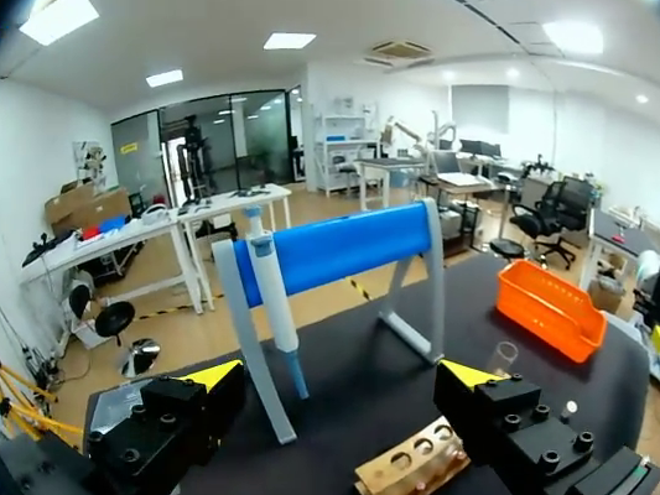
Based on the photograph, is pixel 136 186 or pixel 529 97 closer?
pixel 529 97

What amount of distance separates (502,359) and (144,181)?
615.4 cm

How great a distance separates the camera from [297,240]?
275 millimetres

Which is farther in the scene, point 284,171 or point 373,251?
point 284,171

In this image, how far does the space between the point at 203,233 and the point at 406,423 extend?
318.5cm

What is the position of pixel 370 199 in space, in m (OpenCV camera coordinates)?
(0.633, -0.749, 4.037)

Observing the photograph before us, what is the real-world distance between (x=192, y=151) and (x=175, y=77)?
7.138ft

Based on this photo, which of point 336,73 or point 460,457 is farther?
point 336,73

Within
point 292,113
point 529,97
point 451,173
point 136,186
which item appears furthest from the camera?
point 292,113

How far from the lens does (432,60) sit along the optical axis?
3393 mm

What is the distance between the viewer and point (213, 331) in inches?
63.52

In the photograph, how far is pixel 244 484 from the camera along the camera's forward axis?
0.223 metres

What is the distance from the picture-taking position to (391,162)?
10.622 feet

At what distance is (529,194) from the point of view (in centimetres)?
294.1

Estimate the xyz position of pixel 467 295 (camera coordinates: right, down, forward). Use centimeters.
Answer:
(33.8, 11.3, 57.8)

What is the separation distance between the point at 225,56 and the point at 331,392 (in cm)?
447.1

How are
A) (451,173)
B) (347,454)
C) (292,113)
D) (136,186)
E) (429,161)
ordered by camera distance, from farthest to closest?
(292,113), (136,186), (429,161), (451,173), (347,454)

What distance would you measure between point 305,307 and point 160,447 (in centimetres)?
182.1

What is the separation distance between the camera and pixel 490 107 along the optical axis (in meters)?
4.279

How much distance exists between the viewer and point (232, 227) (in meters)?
2.937

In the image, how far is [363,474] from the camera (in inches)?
7.26

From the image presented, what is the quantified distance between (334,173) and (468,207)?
2.663m

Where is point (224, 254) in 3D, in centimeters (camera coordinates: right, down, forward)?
(-10.1, 0.5, 23.9)
